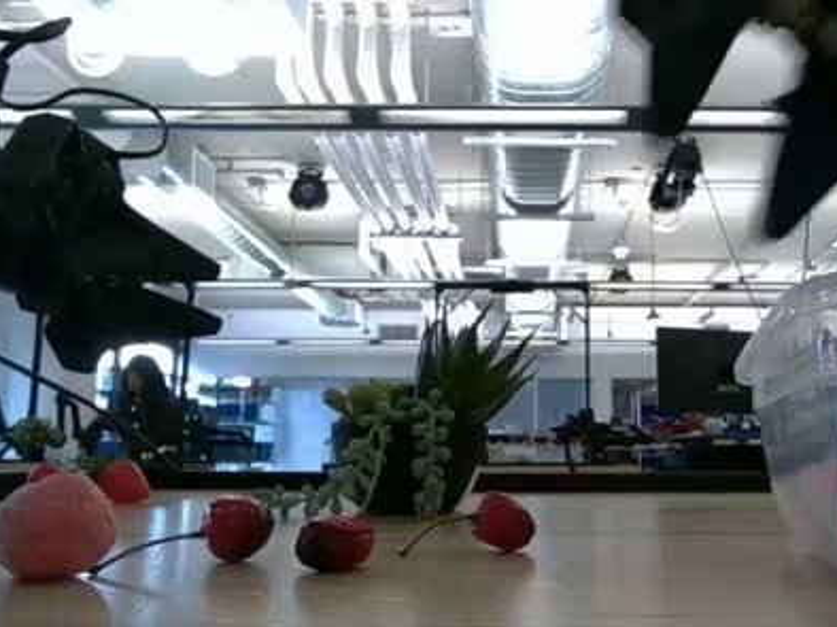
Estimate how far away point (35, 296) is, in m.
0.405
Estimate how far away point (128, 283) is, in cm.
45.0
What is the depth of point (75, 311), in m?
0.435
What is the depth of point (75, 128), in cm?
34.2
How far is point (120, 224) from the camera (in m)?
0.384
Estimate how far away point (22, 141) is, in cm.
32.9
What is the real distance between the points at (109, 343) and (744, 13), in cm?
41.2
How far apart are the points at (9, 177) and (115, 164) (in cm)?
13.0
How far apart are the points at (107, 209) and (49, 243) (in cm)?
3.9
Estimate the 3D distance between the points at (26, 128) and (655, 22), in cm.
30.2
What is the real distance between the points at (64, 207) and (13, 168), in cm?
3.4
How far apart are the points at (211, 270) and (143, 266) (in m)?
0.036
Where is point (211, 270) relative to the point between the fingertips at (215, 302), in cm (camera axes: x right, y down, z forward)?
1.0, -1.5, -2.8
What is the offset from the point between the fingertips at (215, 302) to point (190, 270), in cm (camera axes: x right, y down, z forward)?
0.1, -1.4, -3.6
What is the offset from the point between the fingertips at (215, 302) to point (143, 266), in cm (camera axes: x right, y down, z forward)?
-1.7, -1.4, -5.1
